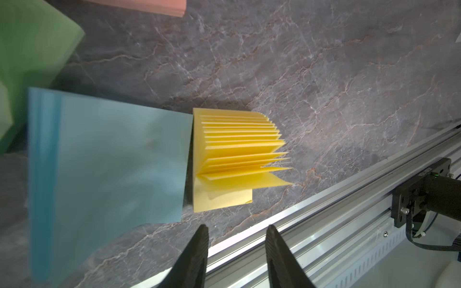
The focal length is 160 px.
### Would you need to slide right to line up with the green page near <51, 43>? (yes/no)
no

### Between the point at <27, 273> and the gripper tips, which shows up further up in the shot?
the gripper tips

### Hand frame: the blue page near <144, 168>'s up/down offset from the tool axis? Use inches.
up: 1.2 in

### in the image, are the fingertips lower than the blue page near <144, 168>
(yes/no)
yes

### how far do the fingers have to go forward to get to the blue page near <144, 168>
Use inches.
0.8 in

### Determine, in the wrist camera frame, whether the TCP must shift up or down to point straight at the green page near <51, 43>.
up

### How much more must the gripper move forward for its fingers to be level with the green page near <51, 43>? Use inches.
1.3 in

